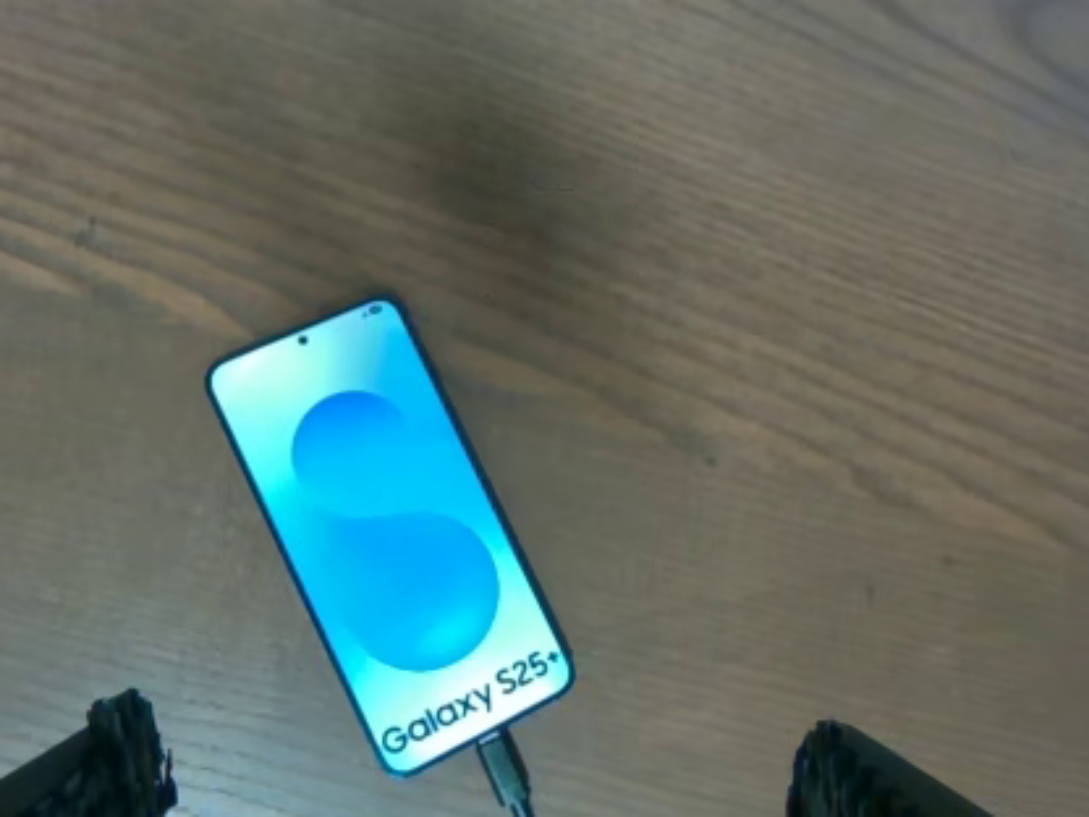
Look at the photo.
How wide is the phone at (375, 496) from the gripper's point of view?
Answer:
7.5 centimetres.
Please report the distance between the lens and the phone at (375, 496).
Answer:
30.1 centimetres.
